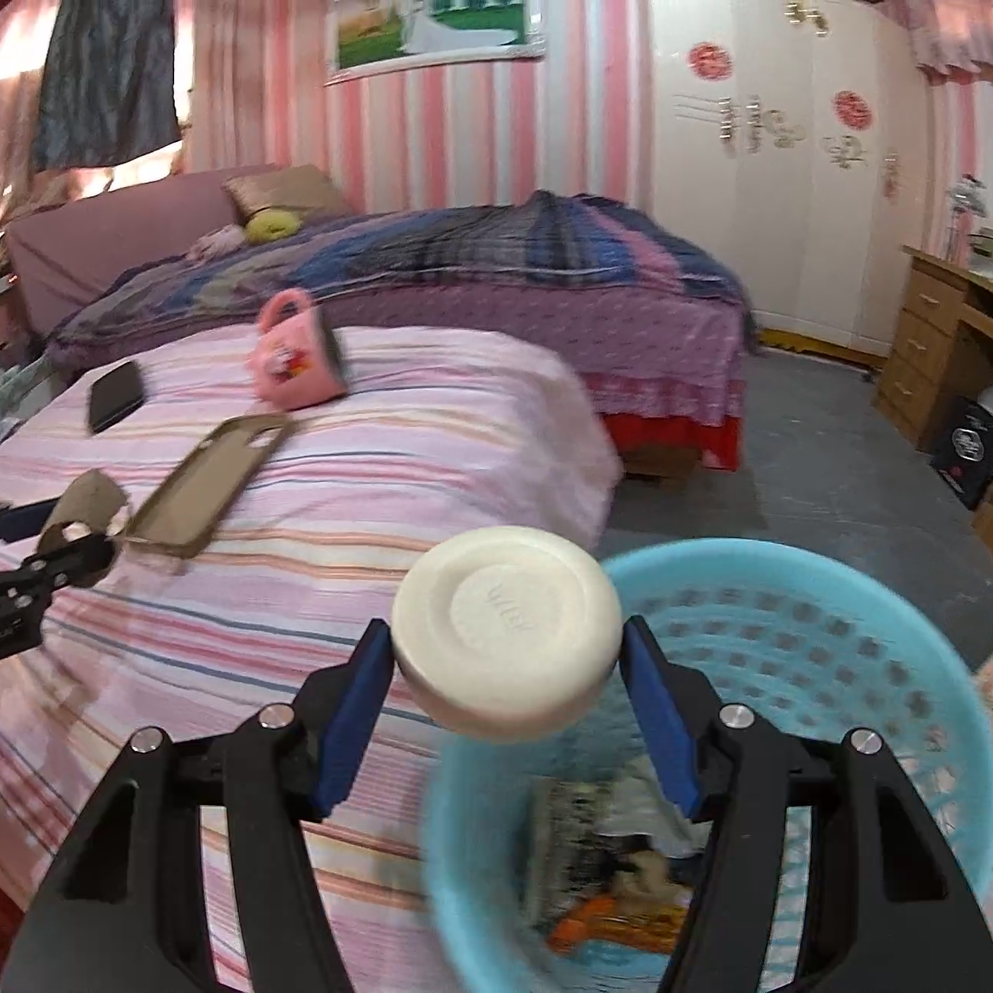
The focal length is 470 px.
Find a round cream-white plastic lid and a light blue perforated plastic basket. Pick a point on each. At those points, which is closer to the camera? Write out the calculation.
Round cream-white plastic lid: at (507, 629), depth ≈ 10.4 cm
Light blue perforated plastic basket: at (794, 634), depth ≈ 21.8 cm
Depths: 10.4 < 21.8
Closer to the camera: round cream-white plastic lid
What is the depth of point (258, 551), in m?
0.225
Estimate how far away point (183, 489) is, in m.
0.270
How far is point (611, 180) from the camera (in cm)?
216.7
